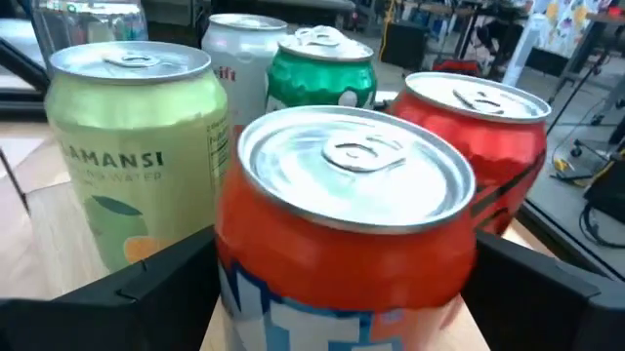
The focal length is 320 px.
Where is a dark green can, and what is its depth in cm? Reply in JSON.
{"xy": [320, 73], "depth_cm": 16.1}
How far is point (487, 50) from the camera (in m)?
3.882
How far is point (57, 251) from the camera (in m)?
0.192
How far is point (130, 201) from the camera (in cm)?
12.0
